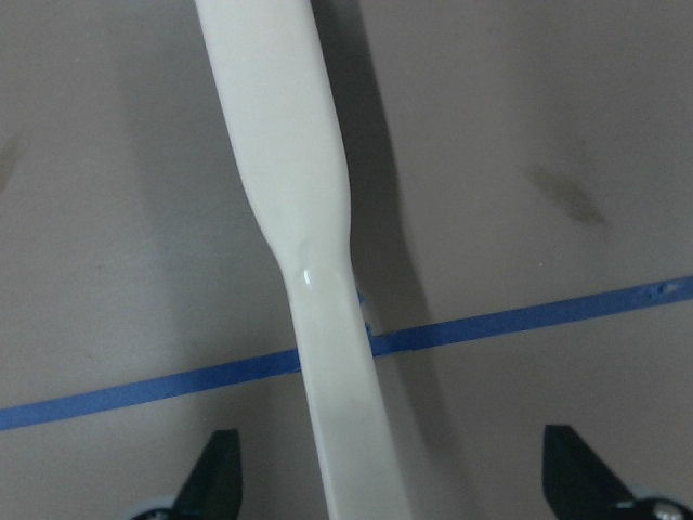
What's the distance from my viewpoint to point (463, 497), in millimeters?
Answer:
225 millimeters.
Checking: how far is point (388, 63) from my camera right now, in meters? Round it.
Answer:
0.22 meters.
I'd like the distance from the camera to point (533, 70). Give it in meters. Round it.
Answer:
0.22 meters.
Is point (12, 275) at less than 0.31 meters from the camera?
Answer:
Yes.
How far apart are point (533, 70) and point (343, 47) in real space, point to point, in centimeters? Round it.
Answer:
8 centimeters.
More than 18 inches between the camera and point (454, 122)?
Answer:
No.
